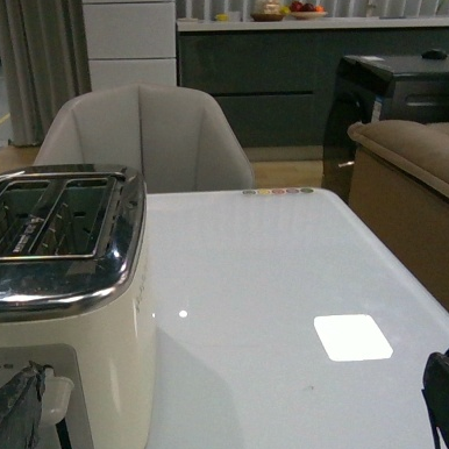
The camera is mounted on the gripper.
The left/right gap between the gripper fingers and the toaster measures 9.4 centimetres to the left.
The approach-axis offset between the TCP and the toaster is 15.8 centimetres.
